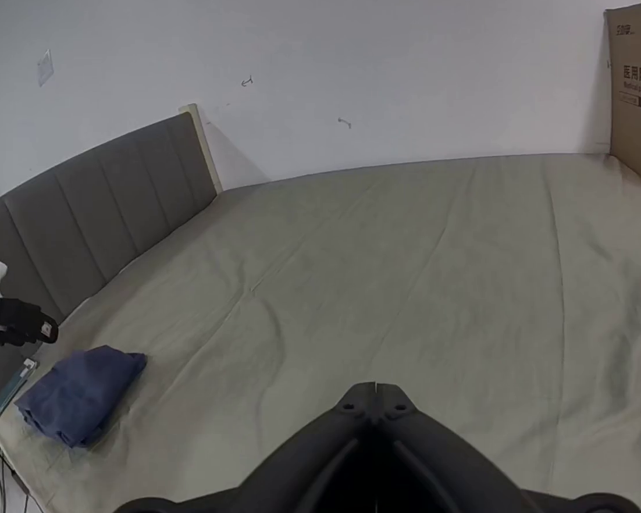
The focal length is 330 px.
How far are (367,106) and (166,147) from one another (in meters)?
0.708

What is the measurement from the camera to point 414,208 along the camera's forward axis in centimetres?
71.9

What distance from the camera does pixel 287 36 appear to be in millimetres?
961

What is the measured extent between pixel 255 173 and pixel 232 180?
114 millimetres

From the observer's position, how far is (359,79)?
3.192 feet

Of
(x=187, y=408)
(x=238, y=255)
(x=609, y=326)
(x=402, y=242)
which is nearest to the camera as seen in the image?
(x=609, y=326)

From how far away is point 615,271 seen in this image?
0.362m

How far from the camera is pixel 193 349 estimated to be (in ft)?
1.598

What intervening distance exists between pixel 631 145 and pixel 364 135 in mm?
875

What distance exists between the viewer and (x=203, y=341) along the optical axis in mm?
500

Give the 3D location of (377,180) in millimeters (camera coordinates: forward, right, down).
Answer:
(942, 165, -223)

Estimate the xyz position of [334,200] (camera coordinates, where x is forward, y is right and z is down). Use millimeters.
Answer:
(886, 35, -151)

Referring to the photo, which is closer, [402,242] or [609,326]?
[609,326]

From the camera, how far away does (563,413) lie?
23.9cm

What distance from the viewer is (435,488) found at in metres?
0.056

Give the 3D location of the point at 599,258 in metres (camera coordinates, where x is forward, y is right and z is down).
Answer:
(0.399, 0.440, 0.006)

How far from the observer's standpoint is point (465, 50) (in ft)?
2.677

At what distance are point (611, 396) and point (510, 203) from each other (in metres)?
0.501

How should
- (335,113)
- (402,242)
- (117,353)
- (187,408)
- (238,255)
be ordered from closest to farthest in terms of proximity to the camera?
(187,408)
(117,353)
(402,242)
(238,255)
(335,113)

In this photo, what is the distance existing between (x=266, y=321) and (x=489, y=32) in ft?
3.298

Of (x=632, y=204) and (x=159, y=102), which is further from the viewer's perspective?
(x=159, y=102)

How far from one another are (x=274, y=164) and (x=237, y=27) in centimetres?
54.3

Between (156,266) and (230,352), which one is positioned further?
(156,266)
